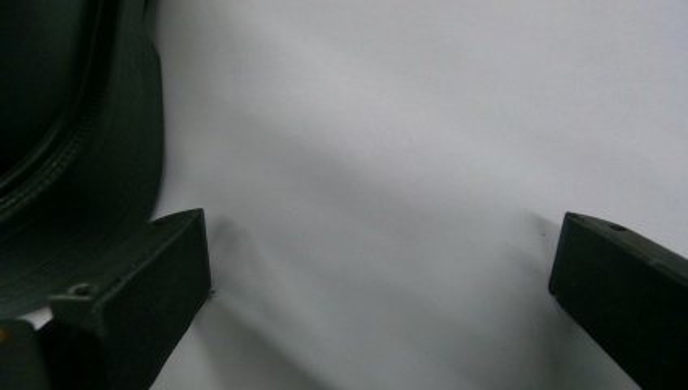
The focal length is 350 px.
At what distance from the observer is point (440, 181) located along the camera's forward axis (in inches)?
5.08

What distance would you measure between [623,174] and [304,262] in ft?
0.389

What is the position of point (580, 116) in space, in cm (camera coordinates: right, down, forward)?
(9.1, -3.0, 13.4)

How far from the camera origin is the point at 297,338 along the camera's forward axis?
0.117 metres

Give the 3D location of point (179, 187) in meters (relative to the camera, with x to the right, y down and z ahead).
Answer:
(-0.063, -0.003, 0.135)

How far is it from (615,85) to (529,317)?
0.321ft

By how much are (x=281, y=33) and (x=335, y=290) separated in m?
0.109

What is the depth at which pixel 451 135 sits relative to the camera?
13.4cm

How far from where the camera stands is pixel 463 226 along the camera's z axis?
0.124 meters

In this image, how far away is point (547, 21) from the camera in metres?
0.150

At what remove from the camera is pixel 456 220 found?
4.92 inches

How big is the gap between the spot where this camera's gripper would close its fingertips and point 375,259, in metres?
0.019

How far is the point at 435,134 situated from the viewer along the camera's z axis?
0.135m

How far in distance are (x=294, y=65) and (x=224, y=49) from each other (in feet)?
0.101

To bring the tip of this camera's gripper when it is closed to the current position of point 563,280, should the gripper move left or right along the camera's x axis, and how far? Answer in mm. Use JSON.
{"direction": "right", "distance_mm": 47}

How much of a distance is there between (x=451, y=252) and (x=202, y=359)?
9.1 centimetres

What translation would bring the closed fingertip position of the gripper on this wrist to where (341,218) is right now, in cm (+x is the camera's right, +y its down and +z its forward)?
(-0.9, 0.2, 1.5)

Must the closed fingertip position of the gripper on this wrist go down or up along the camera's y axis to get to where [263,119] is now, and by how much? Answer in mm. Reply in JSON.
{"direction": "up", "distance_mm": 36}

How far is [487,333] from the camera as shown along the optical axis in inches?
4.52

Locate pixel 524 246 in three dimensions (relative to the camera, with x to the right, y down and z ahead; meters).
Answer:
(0.063, 0.018, 0.121)

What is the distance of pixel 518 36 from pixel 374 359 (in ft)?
0.458

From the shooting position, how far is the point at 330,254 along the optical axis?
0.407 feet
